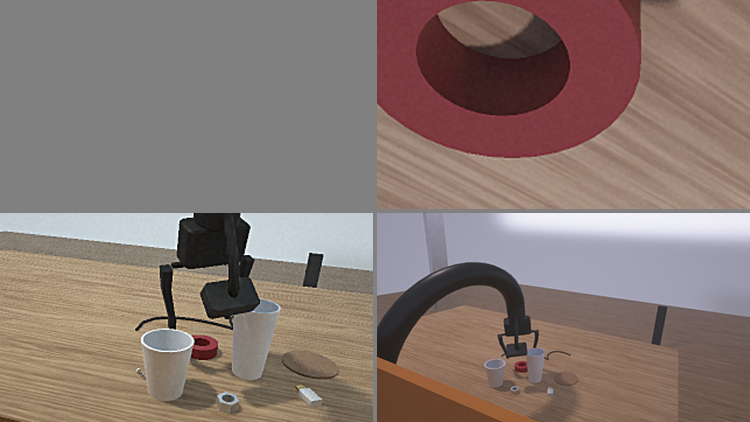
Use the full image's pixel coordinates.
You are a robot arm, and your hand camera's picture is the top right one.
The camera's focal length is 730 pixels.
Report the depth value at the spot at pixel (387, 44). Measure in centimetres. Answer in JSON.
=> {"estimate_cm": 14.9}
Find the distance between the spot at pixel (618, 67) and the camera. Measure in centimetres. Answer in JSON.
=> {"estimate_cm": 14.9}
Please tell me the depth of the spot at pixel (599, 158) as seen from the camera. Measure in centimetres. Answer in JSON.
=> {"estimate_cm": 20.0}
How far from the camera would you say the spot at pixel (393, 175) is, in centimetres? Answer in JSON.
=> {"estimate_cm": 21.1}
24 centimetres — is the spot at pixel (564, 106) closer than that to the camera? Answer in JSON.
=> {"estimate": true}
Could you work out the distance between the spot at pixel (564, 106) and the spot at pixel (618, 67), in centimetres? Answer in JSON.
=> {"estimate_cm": 1.6}
